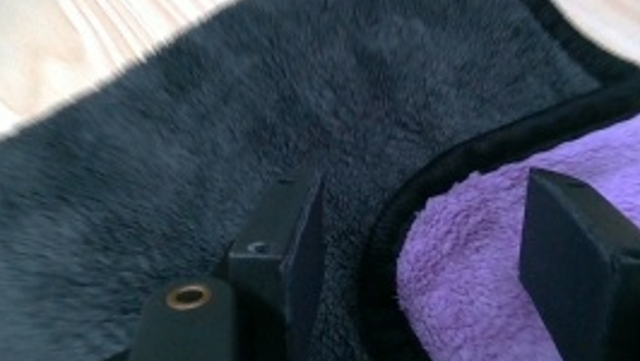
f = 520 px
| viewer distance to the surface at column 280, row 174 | 136 millimeters |
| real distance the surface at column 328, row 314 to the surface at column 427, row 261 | 22 millimeters |
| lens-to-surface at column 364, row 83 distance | 145 millimeters |
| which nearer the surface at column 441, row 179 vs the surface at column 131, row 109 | the surface at column 441, row 179 |
